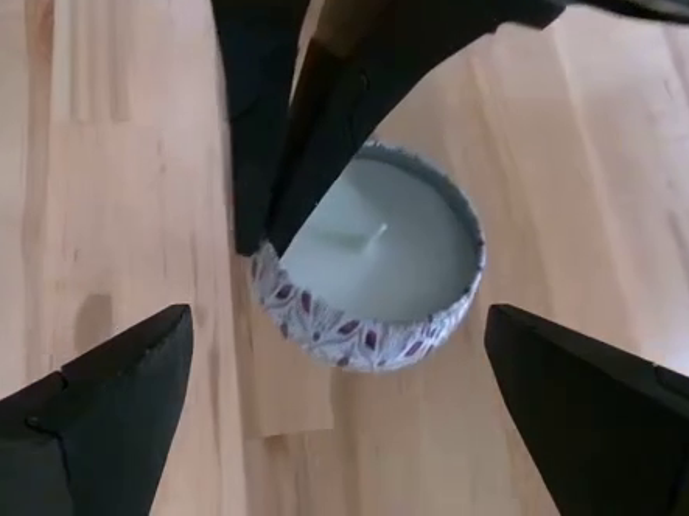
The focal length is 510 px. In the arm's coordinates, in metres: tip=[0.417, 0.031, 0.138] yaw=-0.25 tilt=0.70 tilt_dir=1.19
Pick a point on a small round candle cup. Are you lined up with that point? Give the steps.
Small round candle cup: pixel (366, 291)
Going straight down, the gripper lands at: (347, 326)
Offset right in the picture ≈ 0.007 m
Offset up in the picture ≈ 0.010 m
Picture right, in the arm's axes = (cos(yaw), sin(yaw)) = (cos(-0.25), sin(-0.25)) = (0.969, -0.247)
Picture up, in the arm's axes = (-sin(yaw), cos(yaw)) = (0.247, 0.969)
Move = offset right × picture right + offset up × picture up = 0.007 × (0.969, -0.247) + 0.010 × (0.247, 0.969) = (0.009, 0.008) m
New position = tip + move = (0.417, 0.031) + (0.009, 0.008) = (0.426, 0.039) m
Length of the move = √(0.009² + 0.008²) = 0.012 m
Lined up (within 0.02 m)? 0.012 < 0.02, so yes
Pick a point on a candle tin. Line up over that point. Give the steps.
Candle tin: pixel (356, 344)
Going straight down, the gripper lands at: (347, 326)
Offset right in the picture ≈ 0.003 m
Offset up in the picture ≈ -0.003 m
Picture right, in the arm's axes = (cos(yaw), sin(yaw)) = (cos(-0.25), sin(-0.25)) = (0.969, -0.247)
Picture up, in the arm's axes = (-sin(yaw), cos(yaw)) = (0.247, 0.969)
Move = offset right × picture right + offset up × picture up = 0.003 × (0.969, -0.247) + (-0.003) × (0.247, 0.969) = (0.002, -0.004) m
New position = tip + move = (0.417, 0.031) + (0.002, -0.004) = (0.419, 0.027) m
Length of the move = √(0.002² + (-0.004)²) = 0.004 m
Lined up to begin with (within 0.02 m)? 0.004 < 0.02, so yes
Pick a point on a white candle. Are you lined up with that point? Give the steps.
White candle: pixel (380, 254)
Going straight down, the gripper lands at: (347, 326)
Offset right in the picture ≈ 0.011 m
Offset up in the picture ≈ 0.020 m
Picture right, in the arm's axes = (cos(yaw), sin(yaw)) = (cos(-0.25), sin(-0.25)) = (0.969, -0.247)
Picture up, in the arm's axes = (-sin(yaw), cos(yaw)) = (0.247, 0.969)
Move = offset right × picture right + offset up × picture up = 0.011 × (0.969, -0.247) + 0.020 × (0.247, 0.969) = (0.016, 0.017) m
New position = tip + move = (0.417, 0.031) + (0.016, 0.017) = (0.433, 0.048) m
Length of the move = √(0.016² + 0.017²) = 0.023 m
Lined up (within 0.02 m)? 0.023 ≥ 0.02, so no
